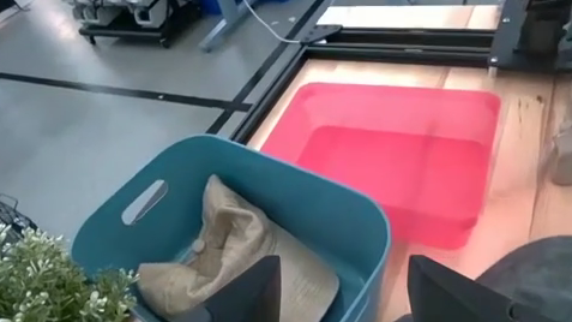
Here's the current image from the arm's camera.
| the teal bin at pixel (320, 204) offset left or right of the fingertips | Left: 0.002m. |
| forward gripper travel left to the teal bin at pixel (320, 204) | 0.254m. |
